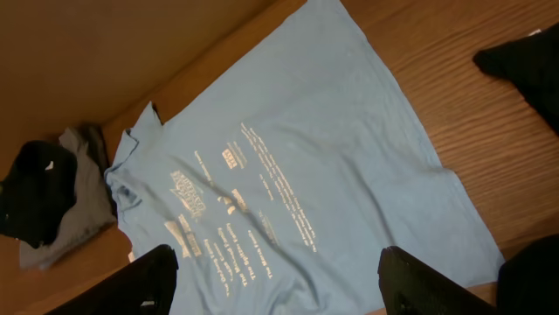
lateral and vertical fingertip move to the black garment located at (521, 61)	Right 12 inches, up 1 inch
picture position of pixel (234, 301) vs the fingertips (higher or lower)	Lower
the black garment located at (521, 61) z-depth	14 inches
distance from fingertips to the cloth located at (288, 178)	15 inches
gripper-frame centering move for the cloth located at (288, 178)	Right 1 inch, down 7 inches
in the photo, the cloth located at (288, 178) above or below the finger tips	Above
